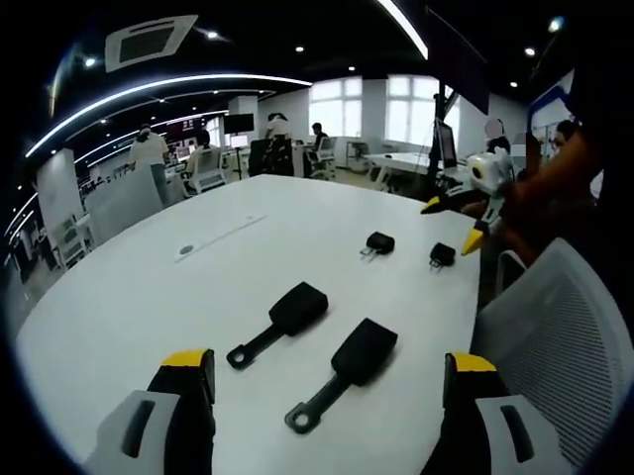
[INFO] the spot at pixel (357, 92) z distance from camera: 368.0 centimeters
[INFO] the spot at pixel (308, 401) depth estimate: 18.0 centimeters
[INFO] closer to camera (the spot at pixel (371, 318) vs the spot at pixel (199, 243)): the spot at pixel (371, 318)
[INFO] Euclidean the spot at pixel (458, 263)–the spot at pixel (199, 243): 61.9 centimeters
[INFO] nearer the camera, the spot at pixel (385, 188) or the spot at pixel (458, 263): the spot at pixel (458, 263)
